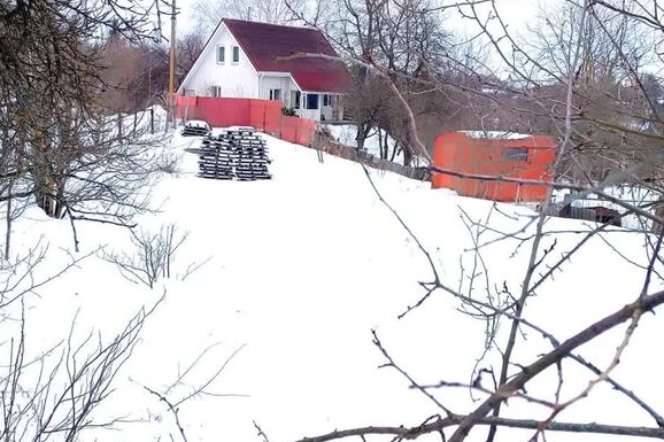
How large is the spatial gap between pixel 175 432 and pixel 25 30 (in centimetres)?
345

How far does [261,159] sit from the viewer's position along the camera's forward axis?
20342 mm

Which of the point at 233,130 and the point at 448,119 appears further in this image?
the point at 233,130

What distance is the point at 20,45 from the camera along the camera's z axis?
219 inches

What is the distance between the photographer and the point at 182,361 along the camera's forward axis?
7901 mm

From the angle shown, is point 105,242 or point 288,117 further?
point 288,117

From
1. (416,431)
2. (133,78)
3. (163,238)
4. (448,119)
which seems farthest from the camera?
(133,78)

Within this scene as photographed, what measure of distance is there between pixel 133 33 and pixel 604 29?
4.53 meters

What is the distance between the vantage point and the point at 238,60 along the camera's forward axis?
36956mm

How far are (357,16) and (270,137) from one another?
27.1 metres

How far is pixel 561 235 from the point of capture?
12.9 meters

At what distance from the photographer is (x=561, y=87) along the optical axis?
10.4 feet

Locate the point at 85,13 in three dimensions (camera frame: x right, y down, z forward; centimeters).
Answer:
(-196, -166, 604)

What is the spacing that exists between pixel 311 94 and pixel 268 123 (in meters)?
4.98

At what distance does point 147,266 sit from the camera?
10411 mm

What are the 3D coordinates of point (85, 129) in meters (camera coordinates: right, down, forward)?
(-2.95, -1.10, 9.08)

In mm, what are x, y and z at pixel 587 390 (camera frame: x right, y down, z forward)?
(218, 145, 644)

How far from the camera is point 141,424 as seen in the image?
6.50m

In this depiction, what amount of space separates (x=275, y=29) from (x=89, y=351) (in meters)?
31.8

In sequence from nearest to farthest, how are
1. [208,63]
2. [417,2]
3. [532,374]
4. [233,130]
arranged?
1. [532,374]
2. [417,2]
3. [233,130]
4. [208,63]

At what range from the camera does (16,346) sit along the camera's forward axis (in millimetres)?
7590

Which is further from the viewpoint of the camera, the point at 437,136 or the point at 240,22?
the point at 240,22

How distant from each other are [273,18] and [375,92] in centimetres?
1731
